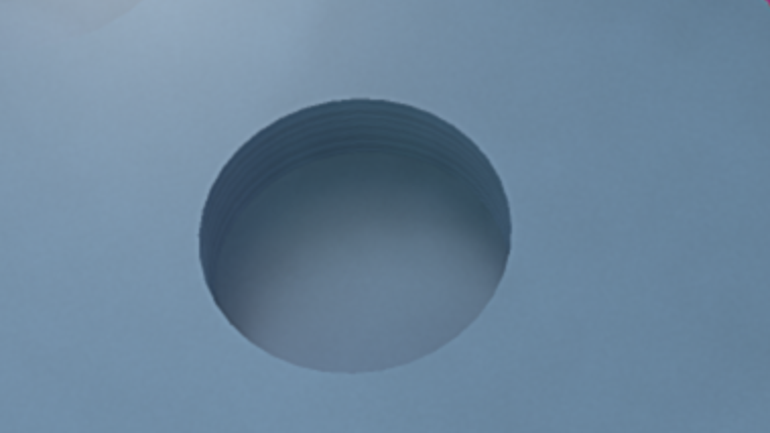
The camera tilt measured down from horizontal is 60 deg.
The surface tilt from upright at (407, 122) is 0 deg.
